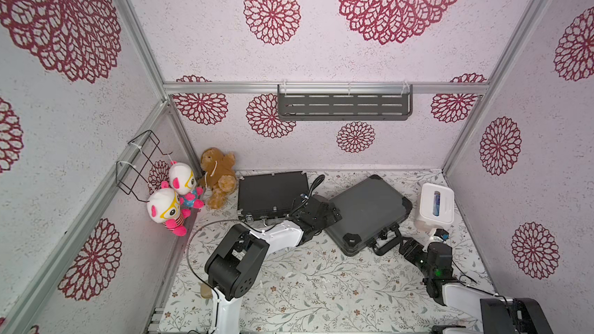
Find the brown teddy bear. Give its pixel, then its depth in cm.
(219, 178), 100.4 cm
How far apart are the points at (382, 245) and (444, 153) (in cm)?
57.2
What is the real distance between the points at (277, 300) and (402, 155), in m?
0.854
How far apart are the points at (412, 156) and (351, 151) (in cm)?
30.0
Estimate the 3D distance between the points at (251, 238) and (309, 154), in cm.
72.9
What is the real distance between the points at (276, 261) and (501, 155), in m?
0.899
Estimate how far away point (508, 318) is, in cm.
45.0
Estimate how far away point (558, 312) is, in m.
0.719
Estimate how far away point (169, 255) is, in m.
1.019
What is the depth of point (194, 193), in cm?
103.3
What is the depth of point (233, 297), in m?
0.517
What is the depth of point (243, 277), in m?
0.510
